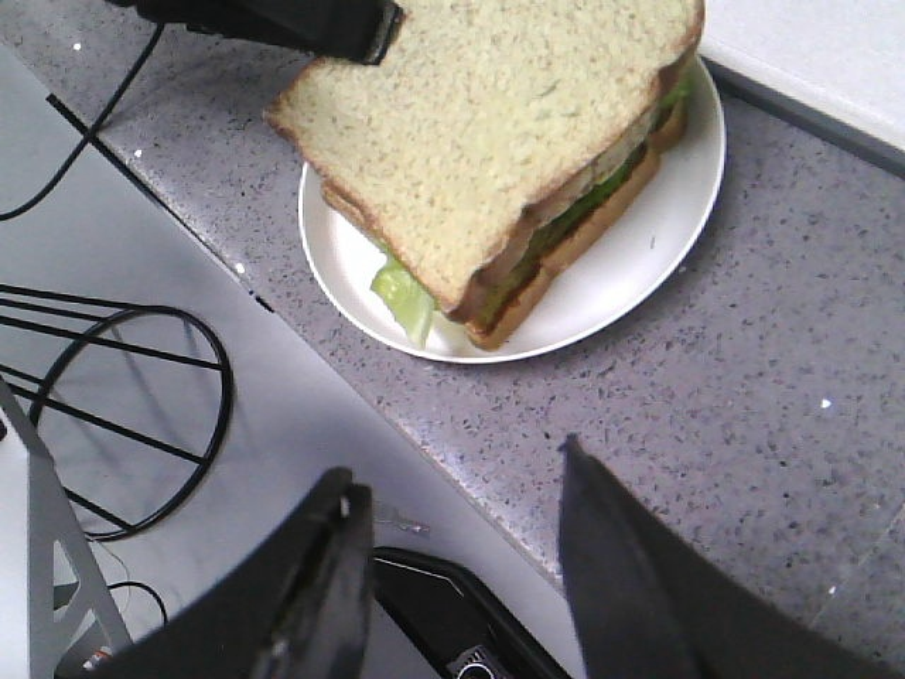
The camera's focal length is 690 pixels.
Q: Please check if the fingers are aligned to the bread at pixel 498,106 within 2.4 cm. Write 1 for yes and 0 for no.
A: 0
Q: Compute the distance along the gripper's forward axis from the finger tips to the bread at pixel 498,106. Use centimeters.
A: 15.3
